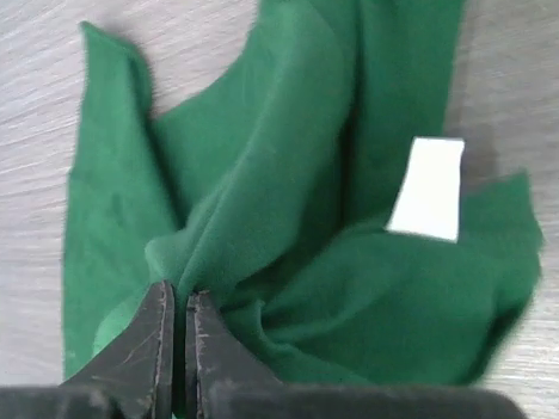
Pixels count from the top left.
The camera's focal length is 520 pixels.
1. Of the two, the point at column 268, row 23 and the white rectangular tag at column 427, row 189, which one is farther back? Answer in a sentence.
Measured from the camera, the farther of the point at column 268, row 23 and the white rectangular tag at column 427, row 189 is the point at column 268, row 23.
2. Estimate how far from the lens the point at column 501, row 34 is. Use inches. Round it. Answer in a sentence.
The depth of the point at column 501, row 34 is 11in.
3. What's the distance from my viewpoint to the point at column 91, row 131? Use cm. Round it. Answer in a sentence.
Relative to the camera, the point at column 91, row 131 sits at a depth of 44cm.
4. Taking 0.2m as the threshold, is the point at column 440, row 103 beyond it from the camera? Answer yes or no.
yes
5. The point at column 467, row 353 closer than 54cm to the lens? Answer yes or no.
yes
